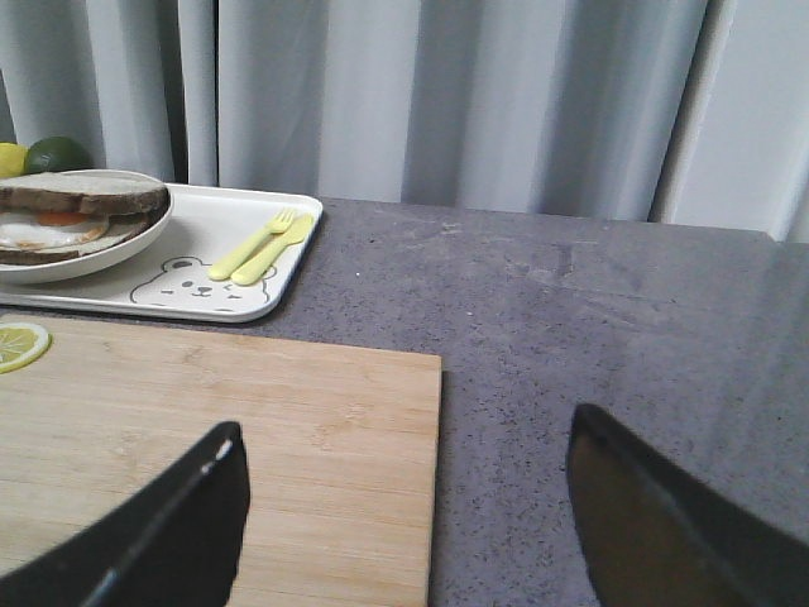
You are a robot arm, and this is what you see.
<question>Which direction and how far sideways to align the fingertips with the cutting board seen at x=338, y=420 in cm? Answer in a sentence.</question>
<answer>Measured left/right from the fingertips, the cutting board sits 4.3 cm left.</answer>
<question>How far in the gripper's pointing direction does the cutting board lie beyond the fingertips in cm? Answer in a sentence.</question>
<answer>Looking down the gripper's axis, the fingertips are behind the cutting board by 23.2 cm.</answer>
